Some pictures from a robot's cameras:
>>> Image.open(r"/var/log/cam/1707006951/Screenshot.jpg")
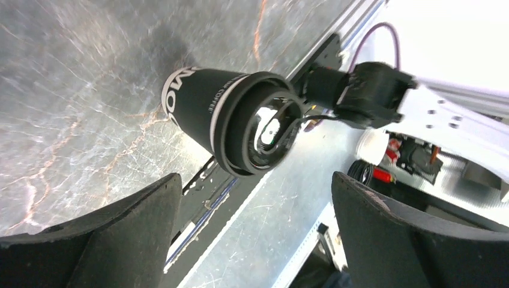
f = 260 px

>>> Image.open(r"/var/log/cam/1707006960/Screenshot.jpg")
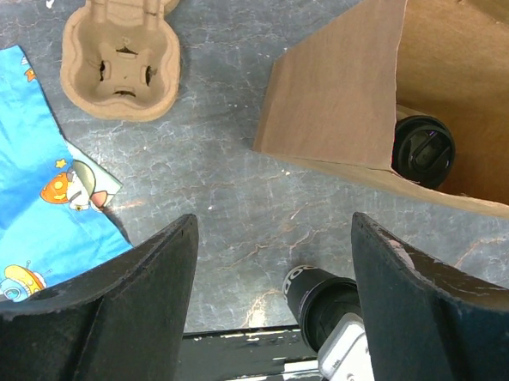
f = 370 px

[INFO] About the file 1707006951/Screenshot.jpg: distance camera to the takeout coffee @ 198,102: 20 cm
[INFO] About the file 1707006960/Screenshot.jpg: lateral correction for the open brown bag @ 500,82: right 22 cm
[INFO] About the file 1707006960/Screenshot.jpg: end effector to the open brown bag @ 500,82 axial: 21 cm
